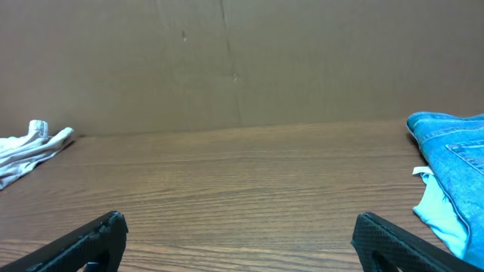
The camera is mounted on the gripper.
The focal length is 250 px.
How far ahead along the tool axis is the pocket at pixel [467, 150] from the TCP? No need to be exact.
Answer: 10 in ahead.
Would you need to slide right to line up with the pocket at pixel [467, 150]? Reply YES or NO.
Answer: YES.
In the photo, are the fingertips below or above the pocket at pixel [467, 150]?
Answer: The fingertips appear below the pocket at pixel [467, 150] in the photo.
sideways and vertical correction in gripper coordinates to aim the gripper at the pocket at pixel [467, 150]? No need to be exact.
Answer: Shift 13 in right and 4 in down.
